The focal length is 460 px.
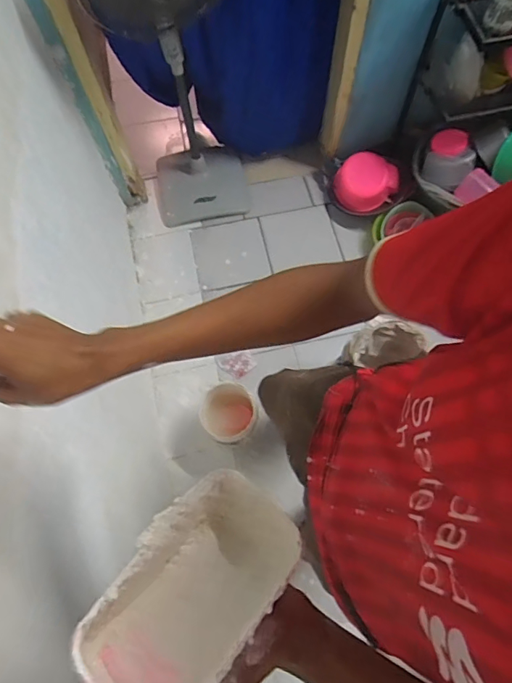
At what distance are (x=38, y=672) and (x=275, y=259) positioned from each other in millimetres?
1475

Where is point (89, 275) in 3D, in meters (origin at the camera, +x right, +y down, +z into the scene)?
(-0.562, -0.226, 1.543)

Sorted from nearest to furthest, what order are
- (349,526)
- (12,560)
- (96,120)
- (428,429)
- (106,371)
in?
(428,429) < (106,371) < (349,526) < (12,560) < (96,120)

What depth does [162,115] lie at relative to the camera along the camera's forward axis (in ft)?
6.465

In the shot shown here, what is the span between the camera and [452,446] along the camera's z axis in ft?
1.011

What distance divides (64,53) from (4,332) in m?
1.189

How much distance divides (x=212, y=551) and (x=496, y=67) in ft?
5.031

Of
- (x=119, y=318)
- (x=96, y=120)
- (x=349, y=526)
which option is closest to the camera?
(x=349, y=526)

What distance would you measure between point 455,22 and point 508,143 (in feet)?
1.491

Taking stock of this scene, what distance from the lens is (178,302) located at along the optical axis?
5.610 ft

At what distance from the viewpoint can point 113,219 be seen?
1.713 metres

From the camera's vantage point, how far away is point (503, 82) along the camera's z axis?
53.64 inches

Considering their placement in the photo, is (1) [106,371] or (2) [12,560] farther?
(2) [12,560]

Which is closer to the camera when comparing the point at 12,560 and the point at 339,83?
the point at 12,560

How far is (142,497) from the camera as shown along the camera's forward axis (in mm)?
1160

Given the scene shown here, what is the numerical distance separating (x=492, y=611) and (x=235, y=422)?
1246 millimetres

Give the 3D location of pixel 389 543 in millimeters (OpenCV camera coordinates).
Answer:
(122, 182, 424)

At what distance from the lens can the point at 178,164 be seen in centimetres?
184.0

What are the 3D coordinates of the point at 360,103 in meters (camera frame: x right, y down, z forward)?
(0.371, -0.850, 1.564)

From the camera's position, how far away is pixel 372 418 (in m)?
0.511

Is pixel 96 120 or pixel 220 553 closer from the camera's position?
pixel 220 553

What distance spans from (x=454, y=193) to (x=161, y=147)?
1295 mm

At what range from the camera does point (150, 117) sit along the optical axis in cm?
198.5
